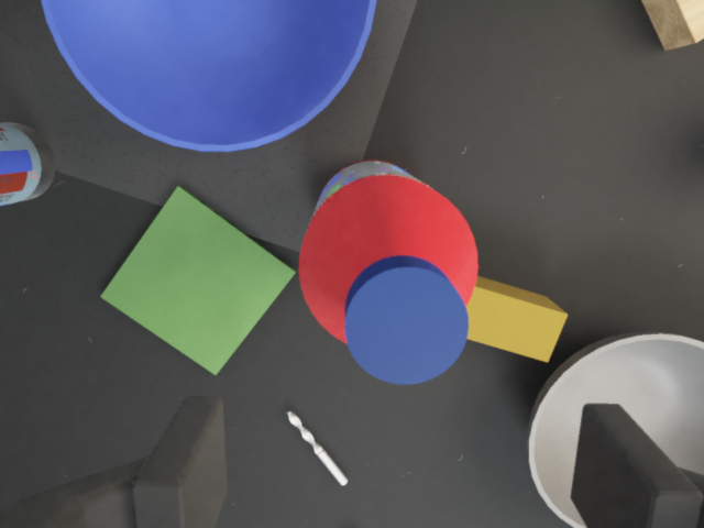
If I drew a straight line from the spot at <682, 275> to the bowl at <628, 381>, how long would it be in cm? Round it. 7
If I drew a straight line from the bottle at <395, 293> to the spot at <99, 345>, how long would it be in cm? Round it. 27
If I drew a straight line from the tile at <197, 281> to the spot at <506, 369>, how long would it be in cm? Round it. 20
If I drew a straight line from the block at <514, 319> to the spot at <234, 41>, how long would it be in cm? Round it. 21
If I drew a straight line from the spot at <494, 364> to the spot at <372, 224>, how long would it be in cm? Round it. 21
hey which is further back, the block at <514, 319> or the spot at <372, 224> block at <514, 319>
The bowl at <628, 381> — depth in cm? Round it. 34
